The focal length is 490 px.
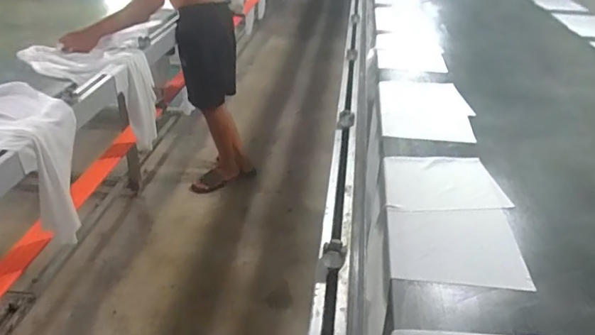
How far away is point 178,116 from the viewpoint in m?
2.707

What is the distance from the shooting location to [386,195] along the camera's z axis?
1.025 m

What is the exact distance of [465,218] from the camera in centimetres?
96.8

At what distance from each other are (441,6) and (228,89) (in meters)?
1.147

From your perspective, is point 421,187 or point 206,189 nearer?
point 421,187

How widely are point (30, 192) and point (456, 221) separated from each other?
3.082 feet

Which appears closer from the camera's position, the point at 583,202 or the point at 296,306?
the point at 583,202

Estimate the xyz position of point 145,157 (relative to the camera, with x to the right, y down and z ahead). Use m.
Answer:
(-0.819, -0.055, 2.628)

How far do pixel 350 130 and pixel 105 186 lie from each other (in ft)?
6.194

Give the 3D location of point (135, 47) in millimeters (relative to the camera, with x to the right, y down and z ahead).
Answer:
(-584, -435, 1767)

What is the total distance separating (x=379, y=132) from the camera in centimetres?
122.1

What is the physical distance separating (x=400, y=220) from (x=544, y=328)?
33.1 cm

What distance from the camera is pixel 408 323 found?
2.375ft

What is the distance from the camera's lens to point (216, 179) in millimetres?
2895

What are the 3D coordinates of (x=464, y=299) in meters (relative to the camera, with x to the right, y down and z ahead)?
(0.263, 0.209, 0.770)

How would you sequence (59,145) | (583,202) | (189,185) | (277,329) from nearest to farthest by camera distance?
(583,202) → (59,145) → (277,329) → (189,185)

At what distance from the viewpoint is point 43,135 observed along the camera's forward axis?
1.127m

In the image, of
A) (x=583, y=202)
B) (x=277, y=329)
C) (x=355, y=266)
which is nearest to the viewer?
(x=355, y=266)

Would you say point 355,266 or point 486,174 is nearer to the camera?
point 355,266

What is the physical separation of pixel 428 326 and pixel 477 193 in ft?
1.282

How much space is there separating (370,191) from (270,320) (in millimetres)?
1058

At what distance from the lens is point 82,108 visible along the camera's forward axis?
141.5 centimetres

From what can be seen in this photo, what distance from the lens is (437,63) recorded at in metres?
2.176
